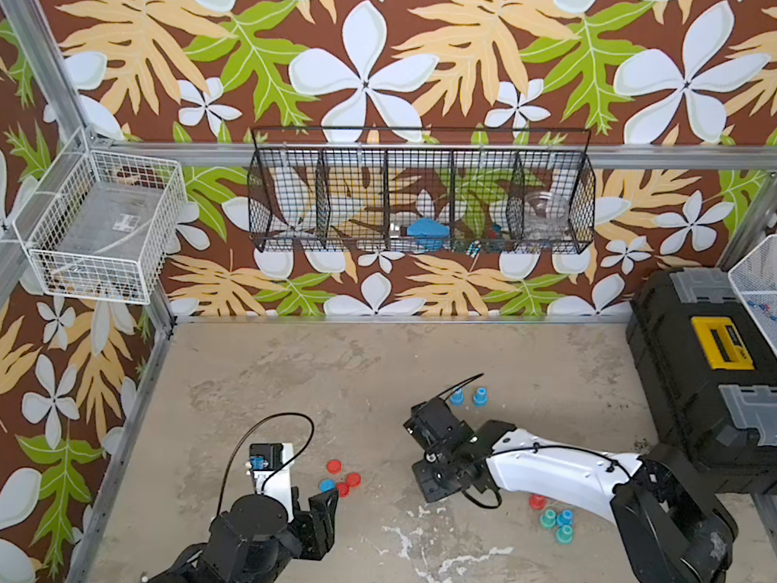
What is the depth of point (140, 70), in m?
0.861
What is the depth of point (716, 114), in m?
0.919
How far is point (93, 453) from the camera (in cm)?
99.7
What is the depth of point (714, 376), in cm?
90.1
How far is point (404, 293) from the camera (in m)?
1.232
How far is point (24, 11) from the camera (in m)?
0.774
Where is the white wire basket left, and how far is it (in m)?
(101, 225), 0.870 m
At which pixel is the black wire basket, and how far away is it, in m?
(389, 190), 0.990 m
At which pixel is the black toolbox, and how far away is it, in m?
(724, 411), 0.862 m
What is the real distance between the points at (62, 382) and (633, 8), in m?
1.031
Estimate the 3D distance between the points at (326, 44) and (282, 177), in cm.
22.3
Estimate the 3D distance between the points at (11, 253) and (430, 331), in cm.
75.3
